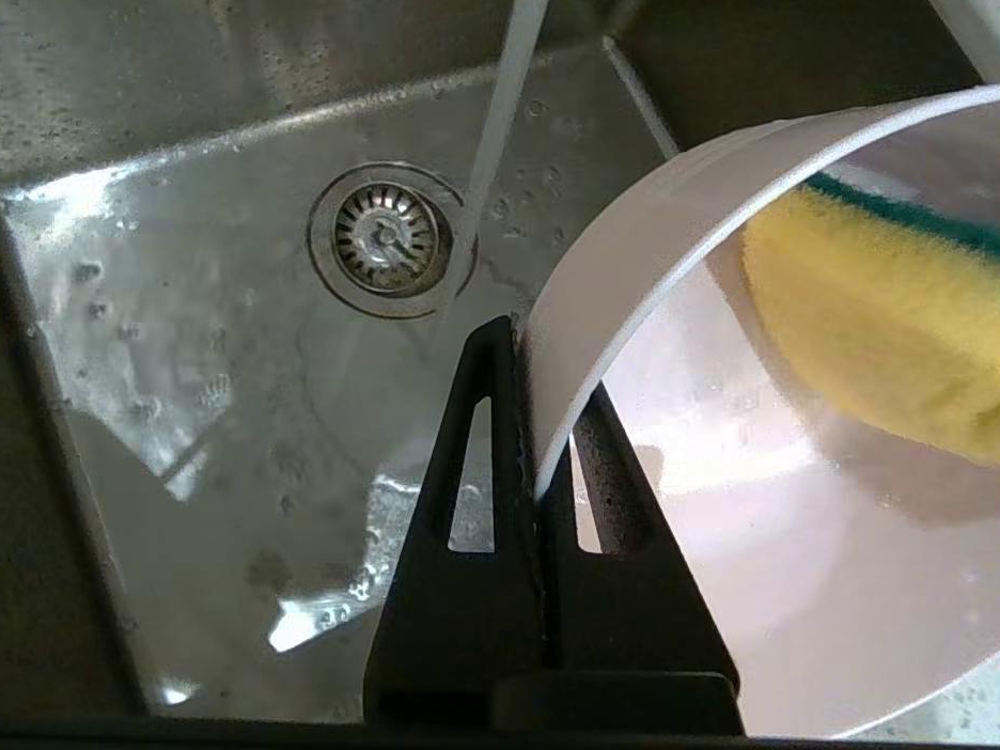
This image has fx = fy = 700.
The physical width of the round drain strainer seen at (384, 224) comes out to seven centimetres.
